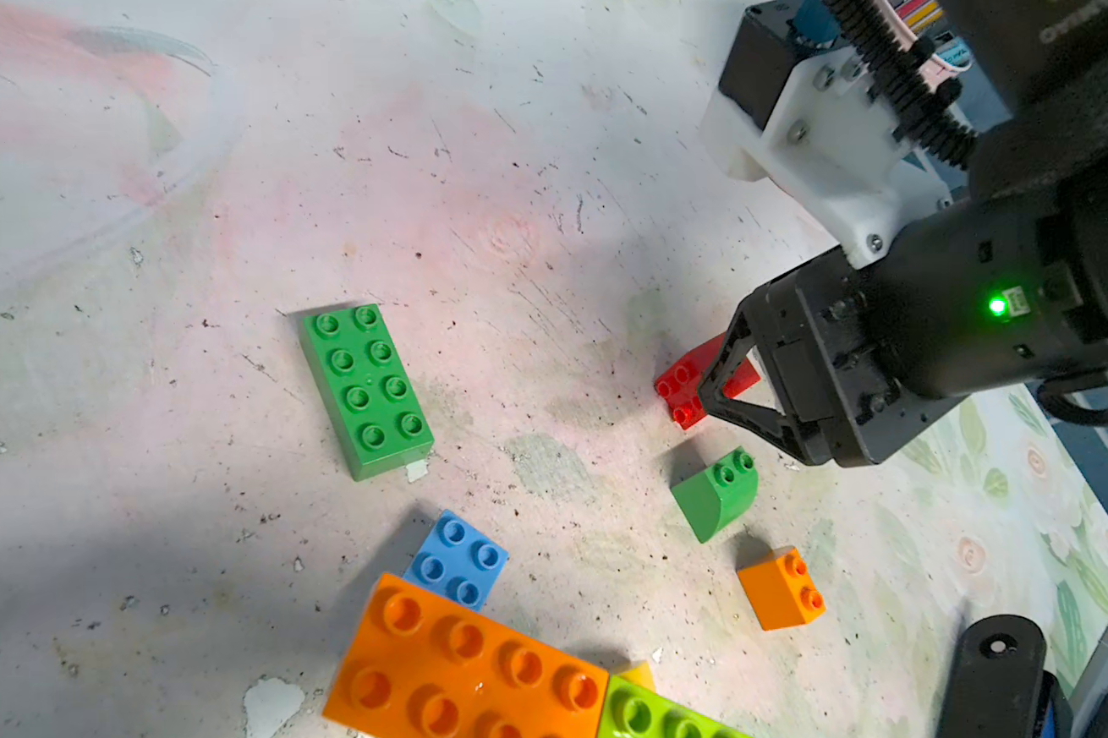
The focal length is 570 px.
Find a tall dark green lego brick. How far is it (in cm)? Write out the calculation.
Position in the image: (714, 495)
Edge pixels: (685, 517), (757, 472)
Apparent span = sqrt((757 - 685)**2 + (517 - 472)**2) = 85 px
Real span ~ 4.1 cm
Distance = focal length * real span / apparent span = 570 * 4.1 / 85 = 27.5 cm
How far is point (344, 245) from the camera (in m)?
0.268
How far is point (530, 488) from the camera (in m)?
0.266
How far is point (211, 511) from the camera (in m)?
0.209
